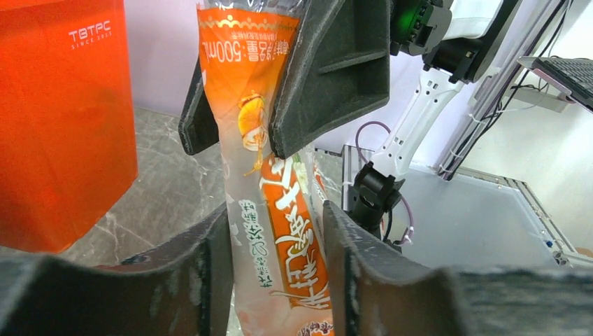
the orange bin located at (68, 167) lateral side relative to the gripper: Left.
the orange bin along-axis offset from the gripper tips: 18.9 centimetres.
